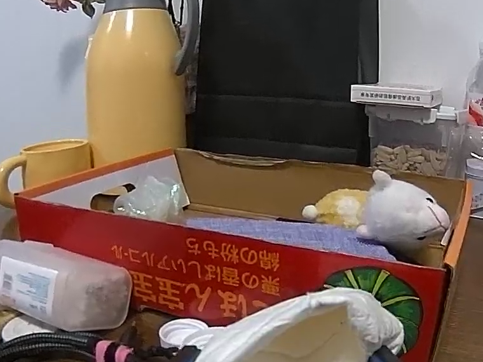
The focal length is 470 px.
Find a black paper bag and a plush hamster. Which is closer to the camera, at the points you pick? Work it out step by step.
Black paper bag: pixel (290, 34), depth ~ 59.8 cm
Plush hamster: pixel (396, 214), depth ~ 32.1 cm
Compare the depths: 32.1 < 59.8
Closer: plush hamster
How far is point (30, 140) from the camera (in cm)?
101.8
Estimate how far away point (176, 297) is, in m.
0.290
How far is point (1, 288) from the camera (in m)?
0.260
